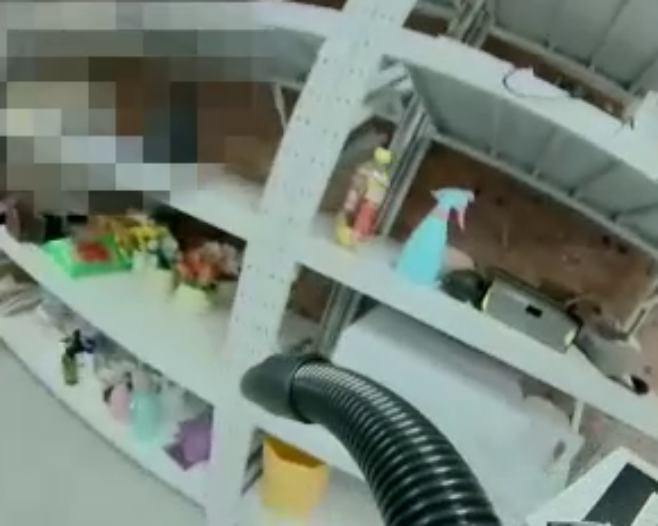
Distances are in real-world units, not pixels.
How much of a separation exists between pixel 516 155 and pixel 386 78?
0.45 m

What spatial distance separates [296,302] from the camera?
1.52m

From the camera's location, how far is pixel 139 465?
1164 millimetres

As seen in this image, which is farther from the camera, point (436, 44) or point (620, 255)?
point (620, 255)

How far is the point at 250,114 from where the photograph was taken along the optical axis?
1.54 meters

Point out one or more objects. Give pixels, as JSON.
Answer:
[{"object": "black corrugated vacuum hose", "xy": [441, 499]}]

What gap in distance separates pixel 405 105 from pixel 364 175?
63.4cm

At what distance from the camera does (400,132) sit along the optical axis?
1.20m

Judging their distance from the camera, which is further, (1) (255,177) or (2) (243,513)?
(1) (255,177)

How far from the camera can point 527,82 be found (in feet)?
1.71

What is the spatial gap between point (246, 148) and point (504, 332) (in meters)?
1.35

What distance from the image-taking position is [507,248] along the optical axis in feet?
3.76

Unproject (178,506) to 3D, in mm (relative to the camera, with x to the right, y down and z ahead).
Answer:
(-592, 800, 1037)

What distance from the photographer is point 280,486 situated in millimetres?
853

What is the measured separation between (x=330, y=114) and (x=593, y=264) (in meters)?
1.02

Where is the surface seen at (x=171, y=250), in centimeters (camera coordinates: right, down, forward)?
(-53.5, -5.7, 122.0)

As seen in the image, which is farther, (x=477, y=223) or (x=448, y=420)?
(x=477, y=223)

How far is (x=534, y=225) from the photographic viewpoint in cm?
110.2
